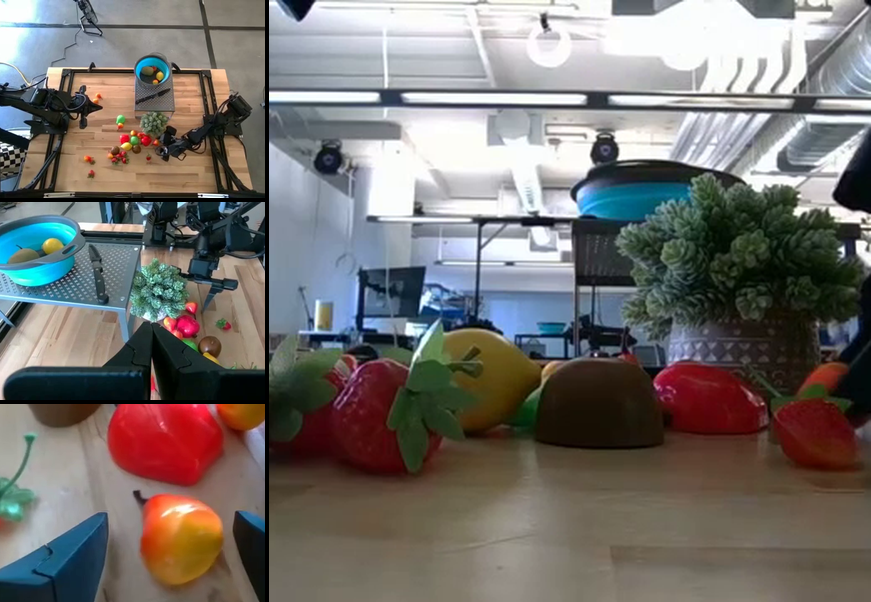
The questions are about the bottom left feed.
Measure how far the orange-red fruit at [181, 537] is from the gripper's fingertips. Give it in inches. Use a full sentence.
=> Right now, the orange-red fruit at [181, 537] is 0.9in from the gripper tips.
